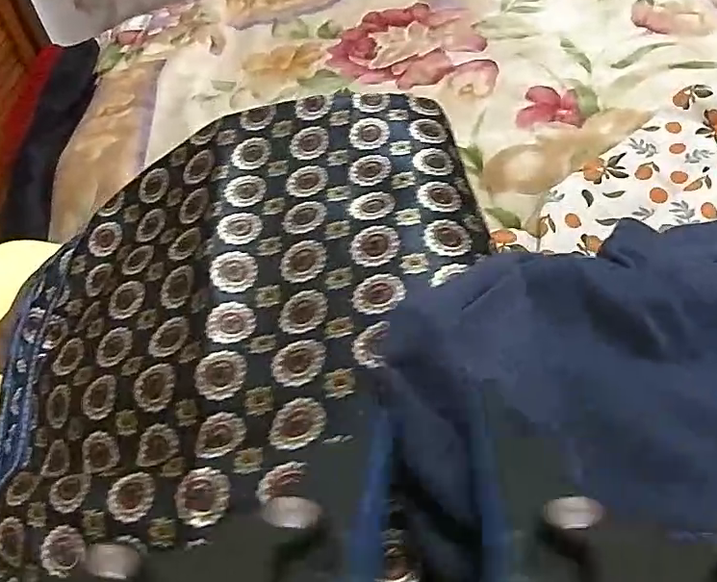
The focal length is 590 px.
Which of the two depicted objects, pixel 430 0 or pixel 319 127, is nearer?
pixel 319 127

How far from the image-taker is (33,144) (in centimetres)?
82.1

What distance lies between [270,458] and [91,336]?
0.09 m

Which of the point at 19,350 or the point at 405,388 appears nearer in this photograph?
the point at 405,388

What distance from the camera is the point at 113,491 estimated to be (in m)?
0.15

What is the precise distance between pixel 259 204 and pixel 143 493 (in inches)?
4.17

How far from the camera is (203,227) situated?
0.667 feet

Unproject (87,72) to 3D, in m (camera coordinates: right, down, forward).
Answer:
(-0.514, -0.389, 0.964)

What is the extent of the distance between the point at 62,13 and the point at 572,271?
6.863 ft

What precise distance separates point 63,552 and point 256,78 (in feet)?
2.96

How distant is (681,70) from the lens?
71.8 cm

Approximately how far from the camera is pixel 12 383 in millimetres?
207

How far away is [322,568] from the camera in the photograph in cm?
7.2

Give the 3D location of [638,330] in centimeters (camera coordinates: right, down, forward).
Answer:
(10.3, 1.6, 20.3)

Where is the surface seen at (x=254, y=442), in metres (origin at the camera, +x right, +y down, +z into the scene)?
(-0.028, 0.040, 0.152)

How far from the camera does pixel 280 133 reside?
227 millimetres

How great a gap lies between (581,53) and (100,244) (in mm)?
788

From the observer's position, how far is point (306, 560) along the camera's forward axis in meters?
0.07

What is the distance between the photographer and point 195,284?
0.19 meters

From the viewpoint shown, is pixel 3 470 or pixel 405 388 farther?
pixel 3 470

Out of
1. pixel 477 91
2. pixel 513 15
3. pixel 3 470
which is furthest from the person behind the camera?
pixel 513 15

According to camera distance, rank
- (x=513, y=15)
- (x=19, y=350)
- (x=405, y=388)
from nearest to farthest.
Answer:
(x=405, y=388) < (x=19, y=350) < (x=513, y=15)

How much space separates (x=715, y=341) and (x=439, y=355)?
0.13 m
